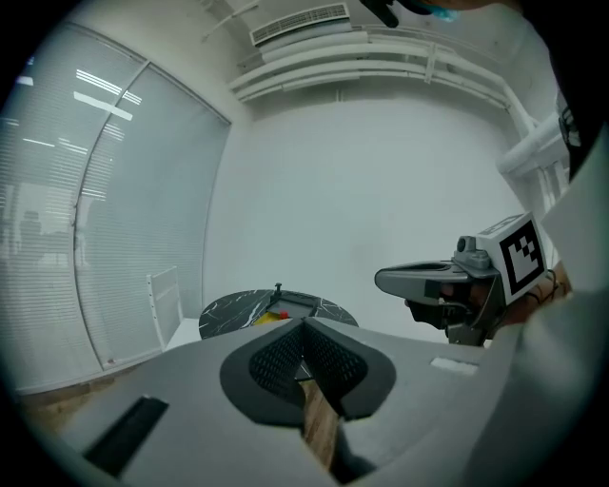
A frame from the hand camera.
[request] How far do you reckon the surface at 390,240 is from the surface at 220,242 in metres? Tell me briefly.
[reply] Around 1.67 m.
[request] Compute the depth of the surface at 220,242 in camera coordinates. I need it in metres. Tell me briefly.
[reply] 1.48 m.
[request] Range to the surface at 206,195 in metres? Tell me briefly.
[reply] Looks like 1.25 m.
